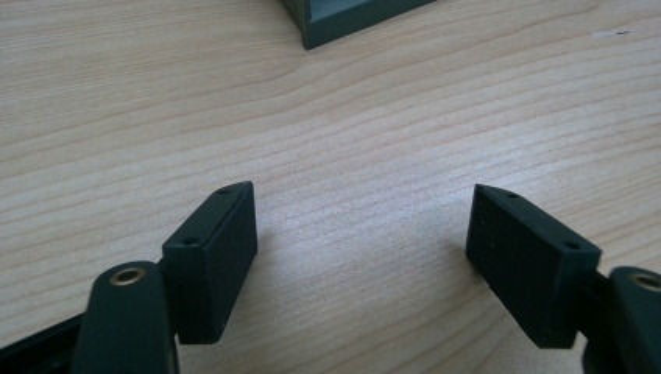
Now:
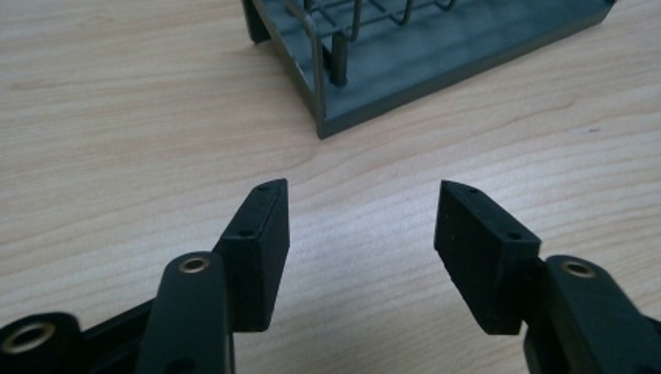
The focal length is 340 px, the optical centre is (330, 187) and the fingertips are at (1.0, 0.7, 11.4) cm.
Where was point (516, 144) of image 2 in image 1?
[532, 49]
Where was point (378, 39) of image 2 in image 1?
out of view
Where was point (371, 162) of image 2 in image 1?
[366, 71]
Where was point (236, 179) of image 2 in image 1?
[209, 92]
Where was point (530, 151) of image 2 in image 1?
[550, 56]
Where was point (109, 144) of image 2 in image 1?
[62, 60]
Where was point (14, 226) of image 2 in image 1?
out of view
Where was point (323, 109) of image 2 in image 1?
[307, 10]
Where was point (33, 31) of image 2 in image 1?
out of view
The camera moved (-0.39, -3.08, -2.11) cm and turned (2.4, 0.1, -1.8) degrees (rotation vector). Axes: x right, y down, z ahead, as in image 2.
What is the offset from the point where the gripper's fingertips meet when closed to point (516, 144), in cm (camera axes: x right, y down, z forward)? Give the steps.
Same point in image 1: (532, 49)
Lens distortion: small
With the camera's turn undone = (532, 49) rotated by (-2.4, -0.1, 1.8) degrees = (532, 72)
Disparity in y = 72 - 144 = -72 px
Pixels from centre = 72 - 187 = -115 px
Depth = (focal length * move down - pixels from centre * move ahead) / disparity = (340 * (-3.08) - (-115) * (-2.11)) / (-72) = (-1047.2 - 242.65) / (-72) = -1289.85 / (-72) = 17.9 cm
Right of the camera = (x - centre x) * depth / focal length = (516 - 330) * 17.9 / 340 = 9.8 cm
Down from the camera = (y - centre y) * depth / focal length = (144 - 187) * 17.9 / 340 = -2.3 cm
Offset = (right, down, depth) - fingertips = (9.8, -2.3, 17.9) - (1.0, 0.7, 11.4) = (8.8, -3.0, 6.5) cm
Would the fingertips close on that exact spot? no
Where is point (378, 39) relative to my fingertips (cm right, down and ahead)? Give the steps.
Same point in image 1: out of view, so can't triangulate
Depth by eye ~ 18.7 cm
Right of the camera = (x - centre x) * depth / focal length = (378 - 330) * 18.7 / 340 = 2.6 cm
Down from the camera = (y - centre y) * depth / focal length = (39 - 187) * 18.7 / 340 = -8.1 cm
Offset = (right, down, depth) - fingertips = (2.6, -8.1, 18.7) - (1.0, 0.7, 11.4) = (1.6, -8.8, 7.3) cm
Would the fingertips close on that exact spot? no
